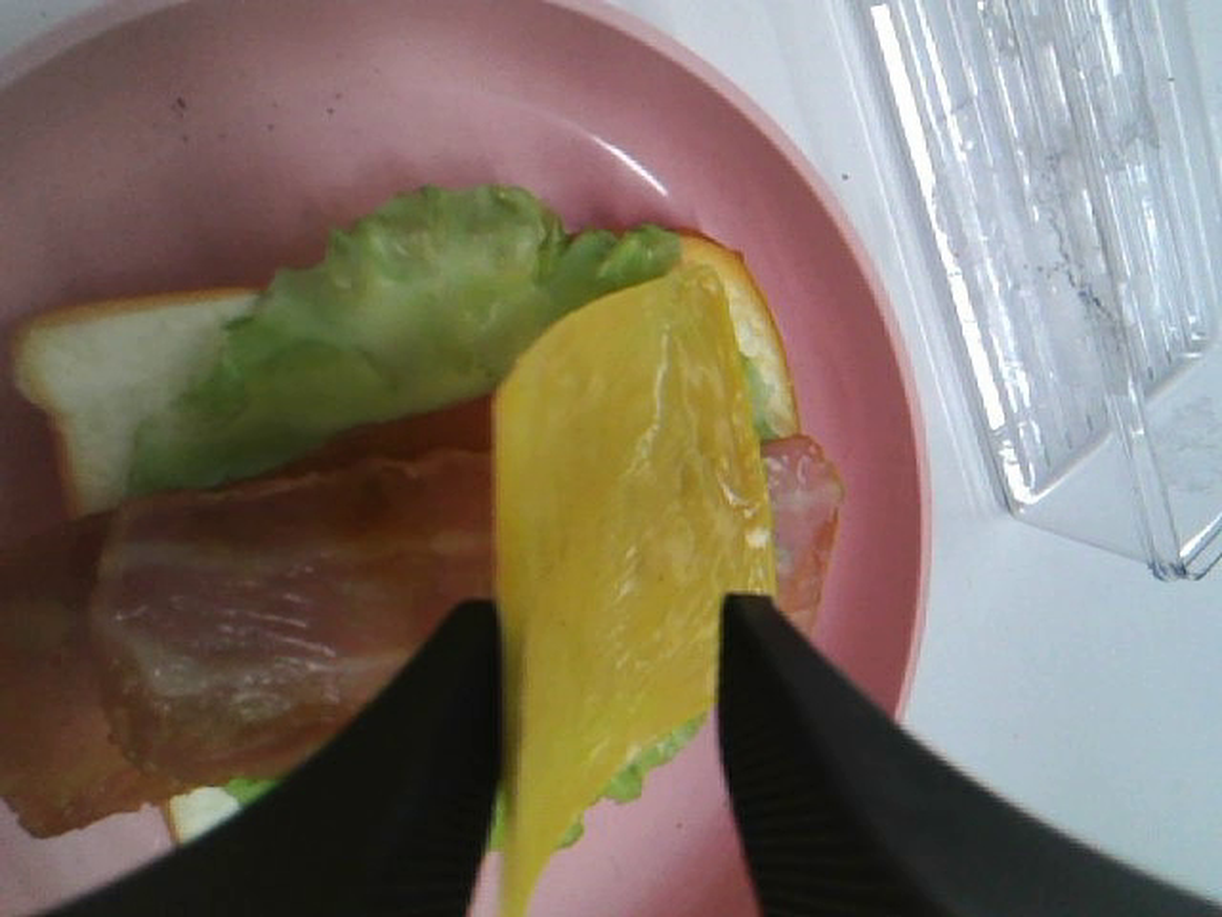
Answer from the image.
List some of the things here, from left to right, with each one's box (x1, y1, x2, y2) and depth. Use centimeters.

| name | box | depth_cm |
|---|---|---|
| pink plate | [0, 0, 928, 917] | 14.5 |
| bacon slice | [0, 518, 183, 837] | 13.0 |
| bread slice | [13, 288, 258, 516] | 13.2 |
| bacon slice | [90, 451, 493, 783] | 13.2 |
| green lettuce leaf | [130, 185, 680, 495] | 15.0 |
| green lettuce leaf | [489, 714, 706, 850] | 17.6 |
| bread slice | [682, 235, 800, 439] | 18.7 |
| bacon slice | [762, 436, 844, 634] | 18.5 |
| clear plastic container | [844, 0, 1222, 579] | 27.4 |

